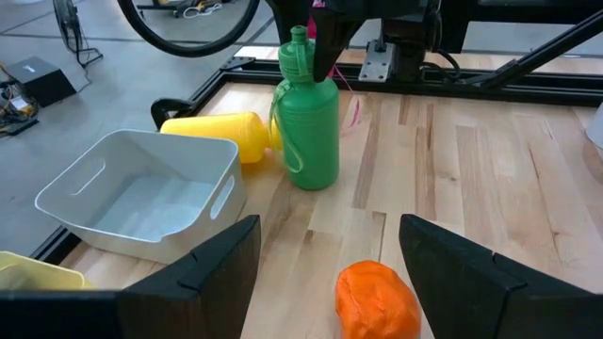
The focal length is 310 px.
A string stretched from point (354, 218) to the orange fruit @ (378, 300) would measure 5.5 inches.
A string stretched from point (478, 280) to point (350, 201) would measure 12.7 inches.
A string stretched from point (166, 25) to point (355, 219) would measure 165.0 inches.
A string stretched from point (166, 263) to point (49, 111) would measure 115.0 inches.
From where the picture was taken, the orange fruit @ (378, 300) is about 9.2 inches away.
